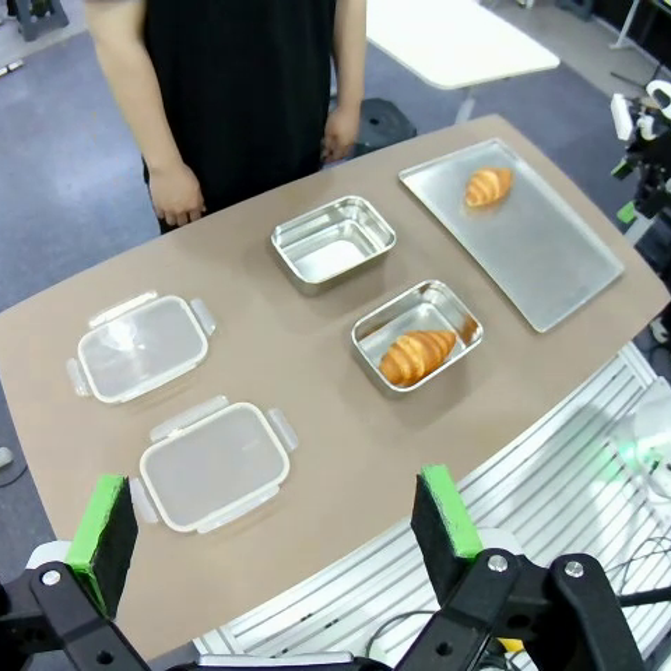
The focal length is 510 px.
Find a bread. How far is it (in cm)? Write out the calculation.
Pixel: (420, 352)
Endpoints: (400, 336), (434, 369)
Size in the image = √((434 - 400)² + (369 - 336)²) = 47 px
True size ≈ 7.0 cm
Distance = focal length × true size / size in the image = 510 × 7.0 / 47 = 76.0 cm
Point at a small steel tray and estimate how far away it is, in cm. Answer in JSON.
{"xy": [429, 306], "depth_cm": 78.9}
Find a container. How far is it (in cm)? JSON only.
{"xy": [338, 238], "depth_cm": 86.4}
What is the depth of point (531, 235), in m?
0.882
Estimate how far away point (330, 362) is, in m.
0.751
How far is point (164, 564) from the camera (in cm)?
61.1
